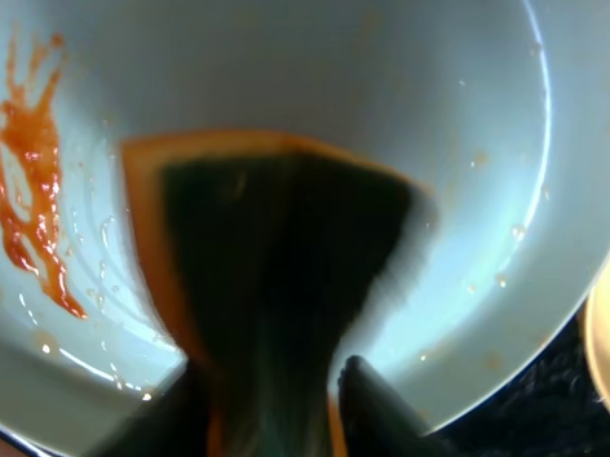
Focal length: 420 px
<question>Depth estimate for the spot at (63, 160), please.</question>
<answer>~102 mm</answer>
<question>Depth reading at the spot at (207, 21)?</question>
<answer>~93 mm</answer>
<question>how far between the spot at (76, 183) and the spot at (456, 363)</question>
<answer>~130 mm</answer>
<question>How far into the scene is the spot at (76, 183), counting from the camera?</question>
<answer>~105 mm</answer>
